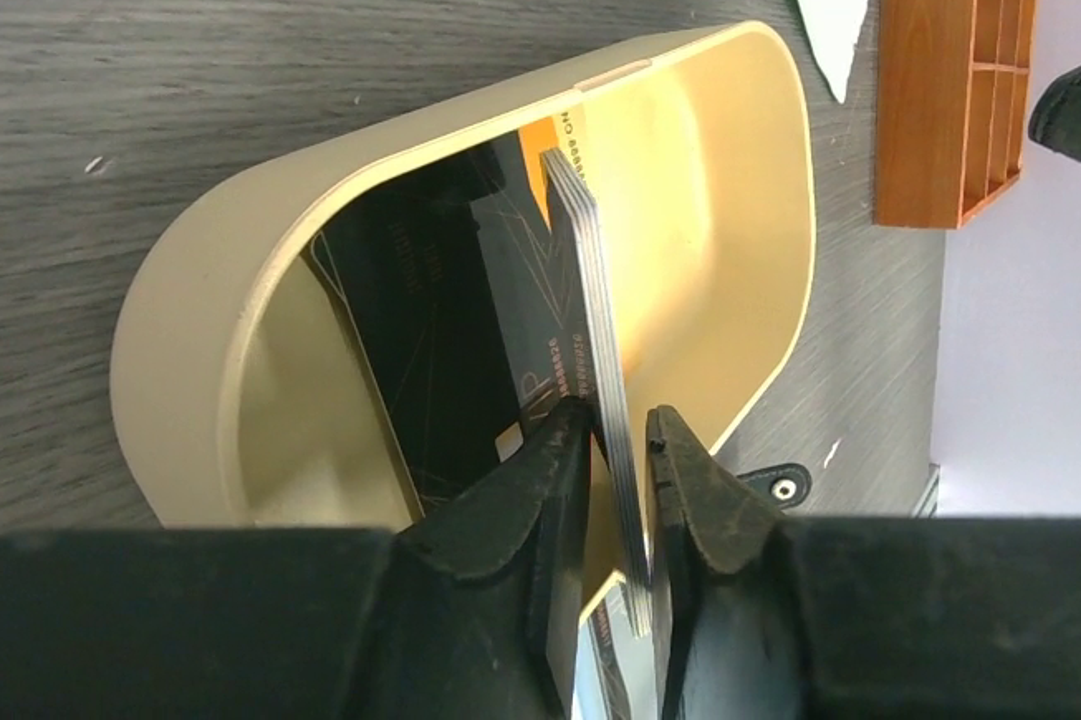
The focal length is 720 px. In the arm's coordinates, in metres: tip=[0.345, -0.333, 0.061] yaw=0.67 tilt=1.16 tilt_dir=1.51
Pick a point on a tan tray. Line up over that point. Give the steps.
Tan tray: pixel (257, 437)
Going straight down, the gripper lands at: (508, 396)
Offset right in the picture: about -0.055 m
Offset up in the picture: about 0.001 m
Picture right, in the arm's axes = (cos(yaw), sin(yaw)) = (cos(0.67), sin(0.67)) = (0.784, 0.621)
Picture up, in the arm's axes = (-sin(yaw), cos(yaw)) = (-0.621, 0.784)
Move = offset right * picture right + offset up * picture up = -0.055 * (0.784, 0.621) + 0.001 * (-0.621, 0.784) = (-0.044, -0.033) m
Target = tip + move = (0.345, -0.333) + (-0.044, -0.033) = (0.301, -0.366) m
Length of the move = sqrt((-0.044)^2 + (-0.033)^2) = 0.055 m
Lined up already (within 0.02 m)? 0.055 >= 0.02, so no
